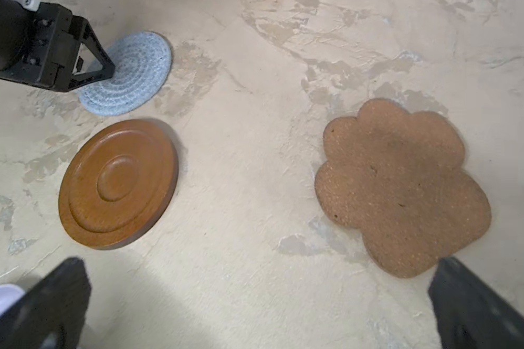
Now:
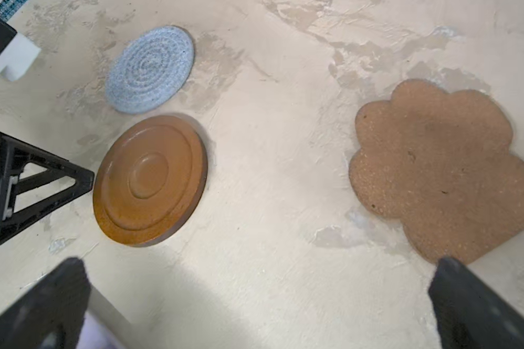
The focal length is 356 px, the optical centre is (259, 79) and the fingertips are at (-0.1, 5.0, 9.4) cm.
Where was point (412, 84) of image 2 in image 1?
[377, 103]
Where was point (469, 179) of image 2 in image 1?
[424, 194]
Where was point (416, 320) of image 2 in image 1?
[370, 326]
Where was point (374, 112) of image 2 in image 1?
[341, 127]
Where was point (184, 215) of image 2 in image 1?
[151, 219]
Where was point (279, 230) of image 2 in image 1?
[244, 236]
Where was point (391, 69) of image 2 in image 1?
[360, 87]
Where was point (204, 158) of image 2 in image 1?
[175, 163]
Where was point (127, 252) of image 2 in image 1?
[91, 254]
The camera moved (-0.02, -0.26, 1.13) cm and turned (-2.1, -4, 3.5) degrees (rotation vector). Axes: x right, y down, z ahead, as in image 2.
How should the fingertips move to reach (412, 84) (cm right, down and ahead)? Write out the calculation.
In image 1: (377, 103)
Lens distortion: small
Corrected for the turn = (377, 103) rotated by (2.1, 4, -3.5) degrees = (406, 82)
Shift in x = 406 - 412 = -6 px, too small to triangulate
Depth ~ 28.6 cm
Right of the camera = (x - centre x) * depth / focal length = (412 - 259) * 28.6 / 356 = 12.3 cm
Down from the camera = (y - centre y) * depth / focal length = (84 - 79) * 28.6 / 356 = 0.4 cm
From the fingertips = (right, down, depth) - fingertips = (12.3, 0.4, 28.6) - (-0.1, 5.0, 9.4) = (12.4, -4.6, 19.2) cm
Would the fingertips close on that exact spot? no
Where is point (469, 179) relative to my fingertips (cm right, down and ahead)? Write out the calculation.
In image 1: (424, 194)
Lens distortion: small
Corrected for the turn = (424, 194) rotated by (2.1, 4, -3.5) degrees = (460, 172)
Shift in x = 460 - 469 = -9 px, too small to triangulate
Depth ~ 24.0 cm
Right of the camera ~ 14.2 cm
Down from the camera ~ 6.3 cm
From the fingertips = (right, down, depth) - fingertips = (14.2, 6.3, 24.0) - (-0.1, 5.0, 9.4) = (14.3, 1.3, 14.6) cm
Would the fingertips close on that exact spot? no
